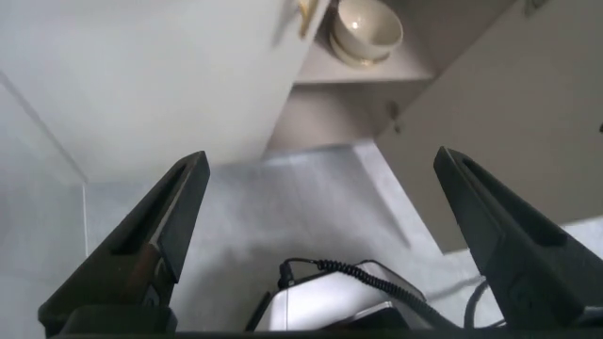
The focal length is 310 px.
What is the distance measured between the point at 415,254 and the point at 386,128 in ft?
1.40

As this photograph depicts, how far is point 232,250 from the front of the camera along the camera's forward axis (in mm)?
800

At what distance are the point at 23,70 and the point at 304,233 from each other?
693mm

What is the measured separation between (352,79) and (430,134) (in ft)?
0.92

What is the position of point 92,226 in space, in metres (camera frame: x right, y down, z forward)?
(-0.482, 0.124, 0.705)

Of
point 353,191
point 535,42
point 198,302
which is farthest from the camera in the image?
point 353,191

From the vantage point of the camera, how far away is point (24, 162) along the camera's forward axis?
0.44 metres

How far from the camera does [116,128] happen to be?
503 mm

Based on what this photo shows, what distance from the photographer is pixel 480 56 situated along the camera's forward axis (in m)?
0.62

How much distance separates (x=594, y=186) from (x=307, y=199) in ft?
2.08

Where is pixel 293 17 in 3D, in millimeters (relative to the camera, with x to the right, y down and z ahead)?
(-9, -205, 402)

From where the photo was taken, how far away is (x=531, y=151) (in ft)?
1.94

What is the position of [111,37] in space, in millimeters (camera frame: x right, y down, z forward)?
(-214, -154, 344)

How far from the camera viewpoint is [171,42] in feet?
1.24

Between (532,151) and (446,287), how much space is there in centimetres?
58.4

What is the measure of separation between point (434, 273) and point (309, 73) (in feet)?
2.57

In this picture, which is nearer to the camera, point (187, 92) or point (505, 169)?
point (187, 92)

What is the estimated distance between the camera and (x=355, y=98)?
0.98 meters

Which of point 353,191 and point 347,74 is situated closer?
point 347,74

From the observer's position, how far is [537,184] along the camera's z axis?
60.3 cm

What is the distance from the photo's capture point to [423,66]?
71.9 centimetres

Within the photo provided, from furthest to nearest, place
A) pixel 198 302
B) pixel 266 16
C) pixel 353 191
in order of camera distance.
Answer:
pixel 353 191
pixel 198 302
pixel 266 16
